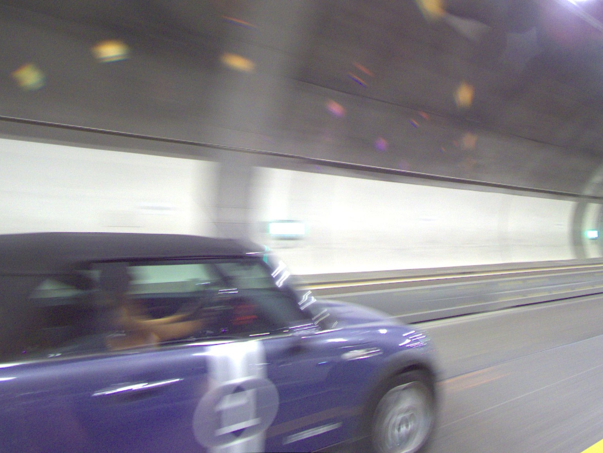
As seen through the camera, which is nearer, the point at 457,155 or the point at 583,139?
the point at 457,155

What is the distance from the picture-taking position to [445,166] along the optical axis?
1391 cm

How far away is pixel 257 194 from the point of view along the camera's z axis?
10.4 metres

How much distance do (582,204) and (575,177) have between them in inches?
95.1

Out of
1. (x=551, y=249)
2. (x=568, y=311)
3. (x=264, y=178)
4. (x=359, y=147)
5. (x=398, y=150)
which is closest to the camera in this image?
(x=568, y=311)

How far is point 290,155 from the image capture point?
414 inches

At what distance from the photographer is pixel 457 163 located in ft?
46.6

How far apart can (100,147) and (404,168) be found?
369 inches

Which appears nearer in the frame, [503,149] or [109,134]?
[109,134]

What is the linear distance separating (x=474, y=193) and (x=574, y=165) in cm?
678

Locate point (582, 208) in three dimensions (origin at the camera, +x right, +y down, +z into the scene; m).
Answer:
(15.33, -0.94, 20.75)

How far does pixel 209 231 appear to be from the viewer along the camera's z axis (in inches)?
383

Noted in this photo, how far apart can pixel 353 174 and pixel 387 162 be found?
1.43 m

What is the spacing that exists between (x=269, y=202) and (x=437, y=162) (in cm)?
682

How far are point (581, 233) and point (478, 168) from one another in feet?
35.7

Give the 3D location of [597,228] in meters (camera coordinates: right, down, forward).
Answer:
(17.16, 0.15, 22.06)

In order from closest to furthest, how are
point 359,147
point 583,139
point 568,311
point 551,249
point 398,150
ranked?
point 568,311, point 359,147, point 398,150, point 583,139, point 551,249

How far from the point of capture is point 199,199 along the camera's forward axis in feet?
31.3

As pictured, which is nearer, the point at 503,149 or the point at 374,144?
the point at 374,144

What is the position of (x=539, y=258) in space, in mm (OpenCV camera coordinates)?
(11529, 1475, 18320)

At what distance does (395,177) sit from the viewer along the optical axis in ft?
42.7

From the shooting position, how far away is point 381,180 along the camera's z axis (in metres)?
12.7

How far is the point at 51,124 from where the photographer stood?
7489 millimetres
